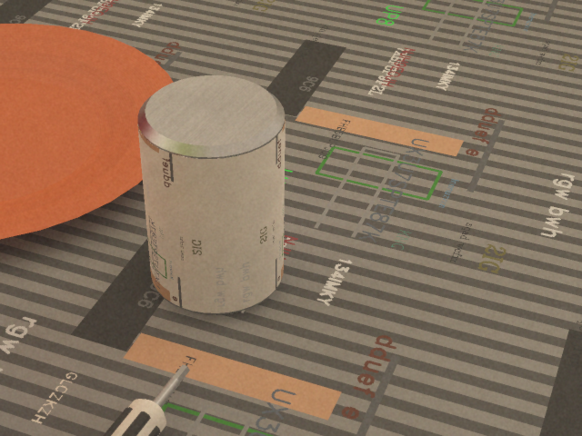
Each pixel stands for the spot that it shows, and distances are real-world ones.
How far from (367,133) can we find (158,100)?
0.21 m

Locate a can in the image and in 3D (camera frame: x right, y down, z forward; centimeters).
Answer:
(214, 193), at (-3.8, -1.2, 53.7)

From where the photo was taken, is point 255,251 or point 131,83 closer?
point 255,251

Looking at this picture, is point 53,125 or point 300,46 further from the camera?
point 300,46

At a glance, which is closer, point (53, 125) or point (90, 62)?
point (53, 125)

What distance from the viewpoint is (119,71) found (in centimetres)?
76.8

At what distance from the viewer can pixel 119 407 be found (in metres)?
0.54

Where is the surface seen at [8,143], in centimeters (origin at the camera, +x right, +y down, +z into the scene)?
(-18.3, -4.8, 71.2)

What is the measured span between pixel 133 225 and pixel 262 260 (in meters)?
0.11

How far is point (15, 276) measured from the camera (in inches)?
24.20

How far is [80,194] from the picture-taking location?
2.146ft

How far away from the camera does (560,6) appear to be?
88.2 centimetres

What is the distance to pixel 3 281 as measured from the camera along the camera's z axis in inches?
24.08

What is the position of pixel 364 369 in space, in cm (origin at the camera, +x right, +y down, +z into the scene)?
(3.7, 7.7, 56.1)

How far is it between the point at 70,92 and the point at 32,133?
0.05 metres

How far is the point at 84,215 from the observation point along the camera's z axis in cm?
65.9

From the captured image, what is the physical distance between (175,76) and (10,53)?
12.0 cm

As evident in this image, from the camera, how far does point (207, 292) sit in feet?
1.89
